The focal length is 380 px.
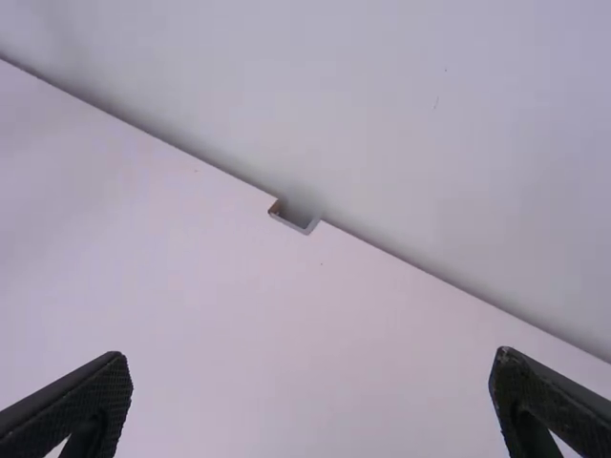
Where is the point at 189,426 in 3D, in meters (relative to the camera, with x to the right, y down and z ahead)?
(-0.108, 0.179, 0.344)

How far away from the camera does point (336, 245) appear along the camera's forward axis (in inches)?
18.54

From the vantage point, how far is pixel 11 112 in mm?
574

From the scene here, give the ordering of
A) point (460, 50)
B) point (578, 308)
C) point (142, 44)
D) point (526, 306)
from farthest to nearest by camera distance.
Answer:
point (142, 44), point (526, 306), point (578, 308), point (460, 50)

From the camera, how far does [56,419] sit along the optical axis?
69 millimetres

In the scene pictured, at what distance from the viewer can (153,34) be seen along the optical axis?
17.71 inches

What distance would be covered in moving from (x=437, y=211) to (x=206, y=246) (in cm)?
27.3

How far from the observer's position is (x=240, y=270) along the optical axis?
0.442m

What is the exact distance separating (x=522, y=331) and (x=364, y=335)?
182 mm

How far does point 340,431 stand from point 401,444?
0.058m

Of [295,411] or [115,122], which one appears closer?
[295,411]

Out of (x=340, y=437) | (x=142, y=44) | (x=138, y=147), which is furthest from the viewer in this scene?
(x=138, y=147)

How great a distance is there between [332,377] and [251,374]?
0.082m

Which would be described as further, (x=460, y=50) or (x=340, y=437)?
(x=340, y=437)

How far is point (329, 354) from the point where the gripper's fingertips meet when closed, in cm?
31.1

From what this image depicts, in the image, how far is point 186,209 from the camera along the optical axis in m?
0.488

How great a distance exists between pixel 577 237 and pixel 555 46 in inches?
6.99

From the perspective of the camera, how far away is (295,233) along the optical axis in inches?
18.84

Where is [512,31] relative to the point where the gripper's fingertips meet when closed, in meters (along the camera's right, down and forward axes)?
(0.143, -0.176, 0.164)

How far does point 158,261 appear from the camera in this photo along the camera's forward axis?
0.441 m

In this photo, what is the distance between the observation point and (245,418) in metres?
0.351

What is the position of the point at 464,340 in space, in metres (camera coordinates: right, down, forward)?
(0.173, 0.117, 0.409)

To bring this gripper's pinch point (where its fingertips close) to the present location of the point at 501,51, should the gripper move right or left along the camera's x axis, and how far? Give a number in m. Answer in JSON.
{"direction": "right", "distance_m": 0.142}

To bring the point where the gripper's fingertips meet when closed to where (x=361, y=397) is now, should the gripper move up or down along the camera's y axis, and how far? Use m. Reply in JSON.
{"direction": "down", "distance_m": 0.127}

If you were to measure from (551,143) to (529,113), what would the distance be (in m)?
0.032

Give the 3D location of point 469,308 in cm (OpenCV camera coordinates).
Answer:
(18.8, 8.7, 43.1)

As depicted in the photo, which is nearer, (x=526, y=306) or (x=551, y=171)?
(x=551, y=171)
